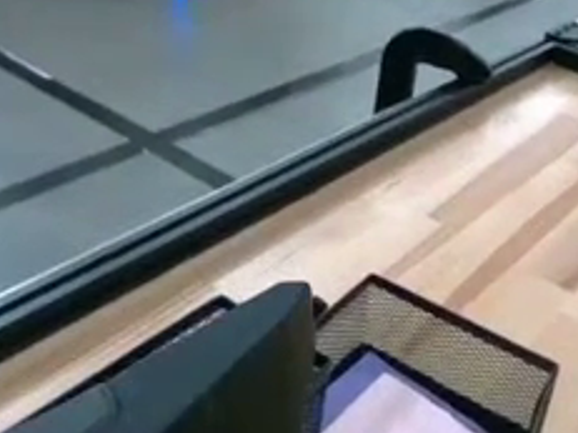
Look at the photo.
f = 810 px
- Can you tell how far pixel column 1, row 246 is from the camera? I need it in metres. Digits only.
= 1.97
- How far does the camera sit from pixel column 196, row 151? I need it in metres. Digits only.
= 2.36
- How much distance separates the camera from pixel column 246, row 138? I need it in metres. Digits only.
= 2.43
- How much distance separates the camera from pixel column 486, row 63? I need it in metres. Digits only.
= 0.69
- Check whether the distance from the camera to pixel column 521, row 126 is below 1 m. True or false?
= True
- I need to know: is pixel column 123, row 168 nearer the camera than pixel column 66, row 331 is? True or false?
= False
